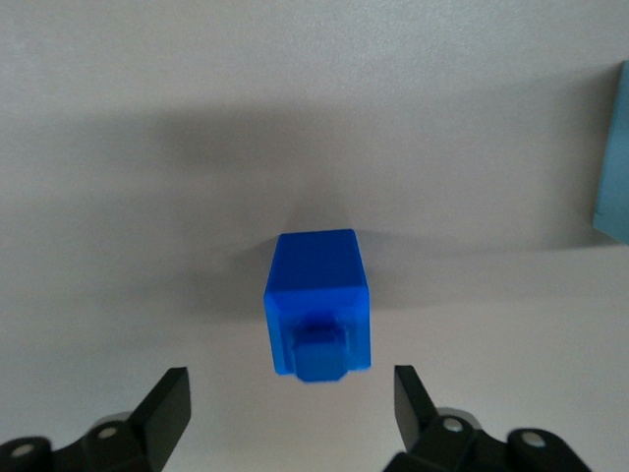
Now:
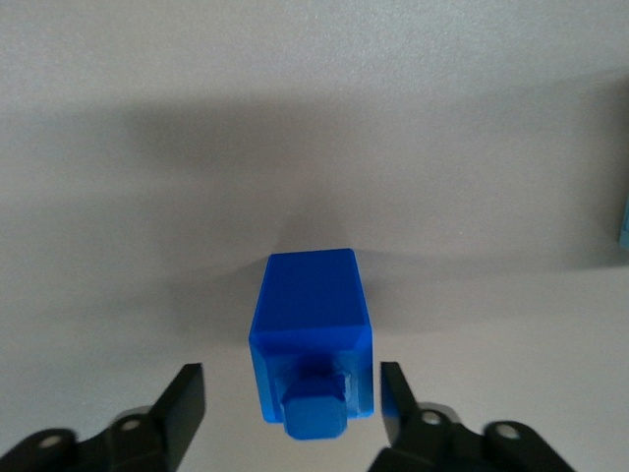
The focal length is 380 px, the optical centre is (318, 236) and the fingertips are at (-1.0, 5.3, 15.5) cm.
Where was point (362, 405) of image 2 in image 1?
[360, 357]
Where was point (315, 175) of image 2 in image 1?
[321, 162]
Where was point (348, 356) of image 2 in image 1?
[348, 312]
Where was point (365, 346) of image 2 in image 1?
[363, 304]
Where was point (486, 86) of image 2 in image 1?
[470, 83]
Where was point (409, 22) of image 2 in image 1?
[402, 28]
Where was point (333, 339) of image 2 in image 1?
[335, 298]
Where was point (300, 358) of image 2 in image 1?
[307, 314]
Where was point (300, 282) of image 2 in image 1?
[307, 255]
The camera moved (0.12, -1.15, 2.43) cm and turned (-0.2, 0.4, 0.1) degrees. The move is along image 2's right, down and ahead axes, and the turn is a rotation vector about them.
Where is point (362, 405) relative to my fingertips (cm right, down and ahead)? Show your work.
In image 1: (360, 357)
Lens distortion: small
Corrected for the turn = (360, 357) rotated by (0.2, -0.4, -0.1) degrees = (357, 355)
Shift in y = 355 - 405 = -50 px
Pixels from centre = 355 - 236 = 119 px
Depth = (focal length · move down - pixels from centre · move ahead) / shift = (380 · (-1.15) - 119 · 2.43) / (-50) = (-437 - 289.17) / (-50) = -726.17 / (-50) = 14.5 cm
Right of the camera = (x - centre x) · depth / focal length = (362 - 318) · 14.5 / 380 = 1.7 cm
Down from the camera = (y - centre y) · depth / focal length = (405 - 236) · 14.5 / 380 = 6.4 cm
From the fingertips = (right, down, depth) - fingertips = (1.7, 6.4, 14.5) - (-1.0, 5.3, 15.5) = (2.7, 1.1, -1.0) cm
Would the fingertips close on that exact spot? maybe
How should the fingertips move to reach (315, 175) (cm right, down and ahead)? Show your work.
In image 1: (321, 162)
Lens distortion: small
Corrected for the turn = (321, 162) rotated by (0.2, -0.4, -0.1) degrees = (318, 161)
Shift in y = 161 - 175 = -14 px
Pixels from centre = 161 - 236 = -75 px
Depth = (focal length · move down - pixels from centre · move ahead) / shift = (380 · (-1.15) - (-75) · 2.43) / (-14) = (-437 - (-182.25)) / (-14) = -254.75 / (-14) = 18.2 cm
Right of the camera = (x - centre x) · depth / focal length = (315 - 318) · 18.2 / 380 = -0.1 cm
Down from the camera = (y - centre y) · depth / focal length = (175 - 236) · 18.2 / 380 = -2.9 cm
From the fingertips = (right, down, depth) - fingertips = (-0.1, -2.9, 18.2) - (-1.0, 5.3, 15.5) = (0.9, -8.2, 2.7) cm
Would the fingertips close on that exact spot? no
